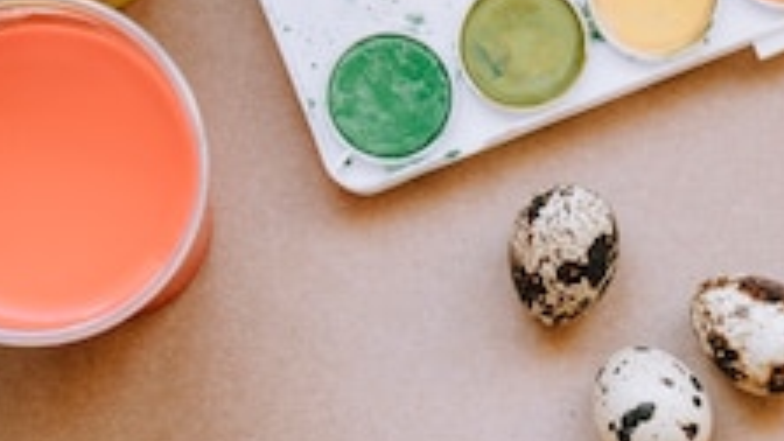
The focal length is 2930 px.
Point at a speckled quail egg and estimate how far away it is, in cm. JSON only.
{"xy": [565, 253], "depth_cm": 63.4}
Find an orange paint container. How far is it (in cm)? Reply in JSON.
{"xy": [29, 169], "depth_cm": 62.3}
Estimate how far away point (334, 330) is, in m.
0.653
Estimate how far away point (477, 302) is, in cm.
65.4
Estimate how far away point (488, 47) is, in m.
0.652
